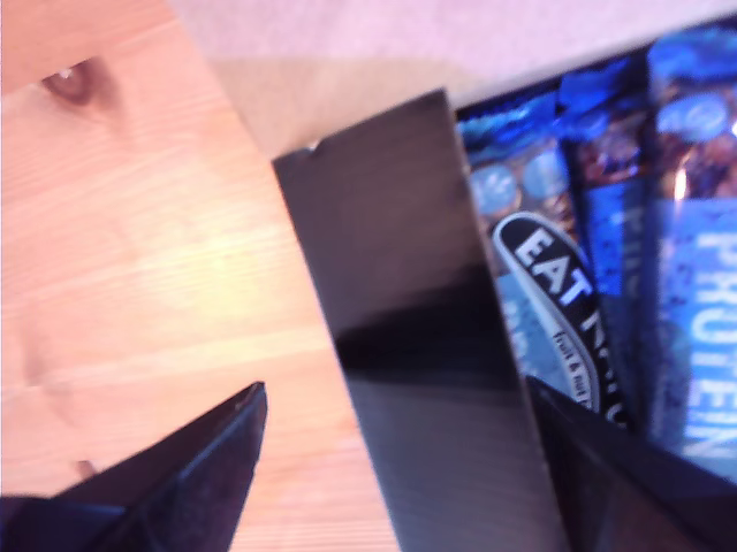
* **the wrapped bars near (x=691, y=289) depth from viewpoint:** 11 cm
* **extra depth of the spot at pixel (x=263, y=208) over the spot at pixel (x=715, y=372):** 11 cm
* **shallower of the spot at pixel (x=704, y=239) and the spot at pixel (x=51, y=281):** The spot at pixel (x=704, y=239)
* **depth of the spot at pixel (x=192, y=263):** 24 cm
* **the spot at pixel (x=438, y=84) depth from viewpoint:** 10 cm
